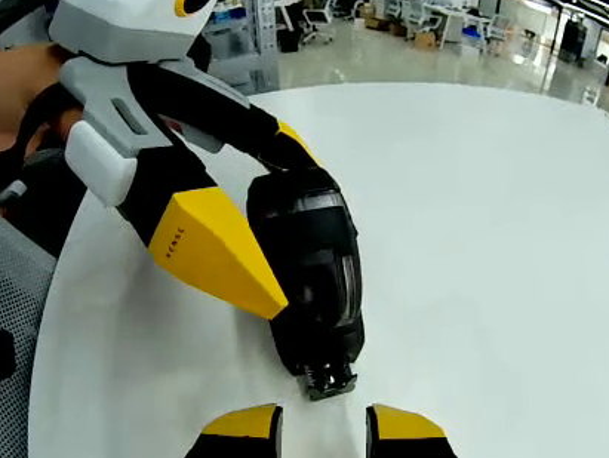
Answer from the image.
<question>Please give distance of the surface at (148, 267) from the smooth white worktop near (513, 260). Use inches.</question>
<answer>11.3 in.</answer>
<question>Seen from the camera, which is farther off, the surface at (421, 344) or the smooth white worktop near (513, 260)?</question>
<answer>The smooth white worktop near (513, 260).</answer>
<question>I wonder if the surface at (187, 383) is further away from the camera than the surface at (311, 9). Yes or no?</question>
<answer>No.</answer>
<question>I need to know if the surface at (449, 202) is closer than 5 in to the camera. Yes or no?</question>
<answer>No.</answer>
